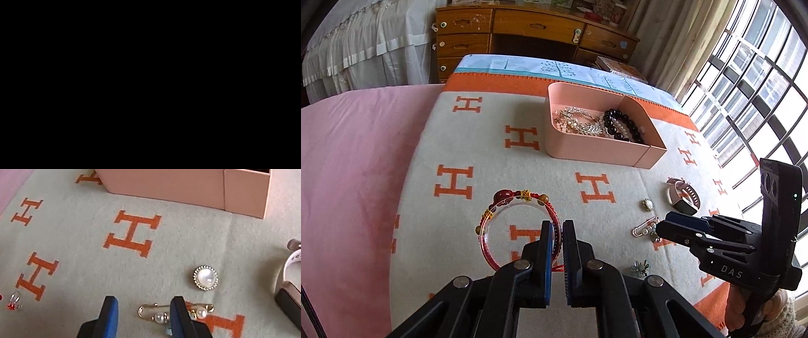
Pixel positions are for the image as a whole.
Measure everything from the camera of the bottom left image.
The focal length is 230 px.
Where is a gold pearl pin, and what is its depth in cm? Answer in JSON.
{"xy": [162, 315], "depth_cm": 15.5}
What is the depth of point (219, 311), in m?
0.149
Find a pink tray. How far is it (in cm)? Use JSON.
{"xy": [173, 180], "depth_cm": 19.1}
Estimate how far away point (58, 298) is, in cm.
19.4
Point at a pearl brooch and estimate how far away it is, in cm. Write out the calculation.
Location: (205, 278)
Endpoints: (202, 265), (208, 290)
Span in pixels = sqrt((208 - 202)**2 + (290 - 265)**2) = 26 px
Real span ~ 1.9 cm
Distance from the camera = focal length * real span / span in pixels = 230 * 1.9 / 26 = 16.8 cm
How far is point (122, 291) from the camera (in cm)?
18.0
